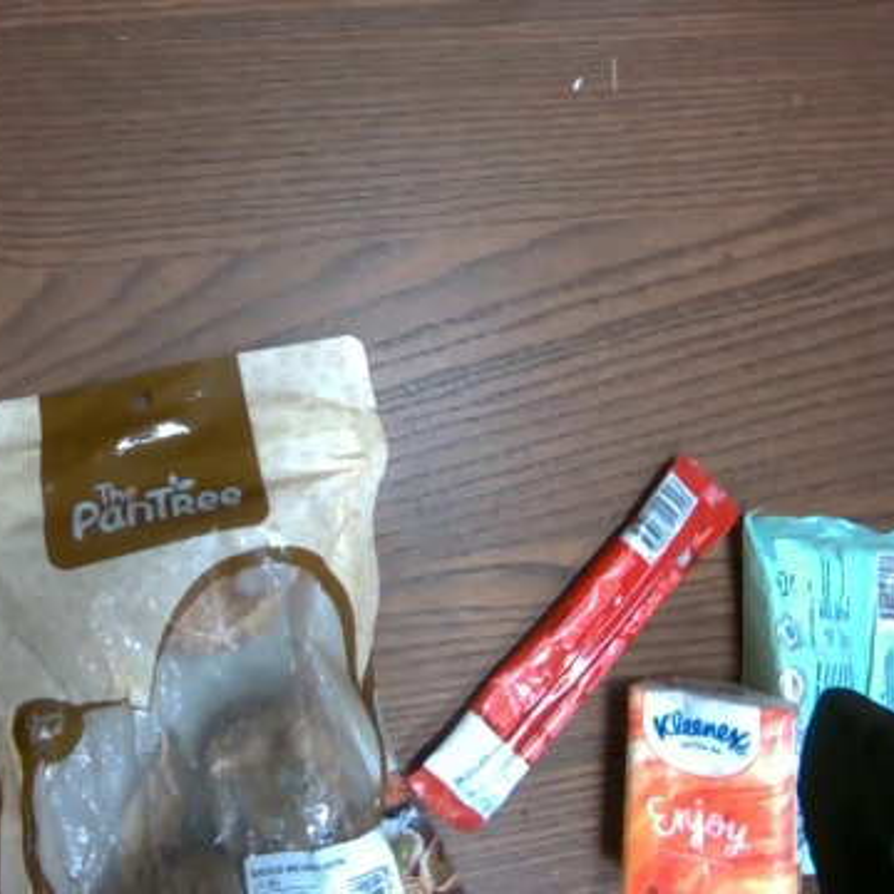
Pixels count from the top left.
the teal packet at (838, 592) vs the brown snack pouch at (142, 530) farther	teal packet
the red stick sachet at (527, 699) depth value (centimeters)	29
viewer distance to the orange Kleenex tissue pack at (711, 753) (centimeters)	27
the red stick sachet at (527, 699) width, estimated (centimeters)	3
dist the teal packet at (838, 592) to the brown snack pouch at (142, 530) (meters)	0.25
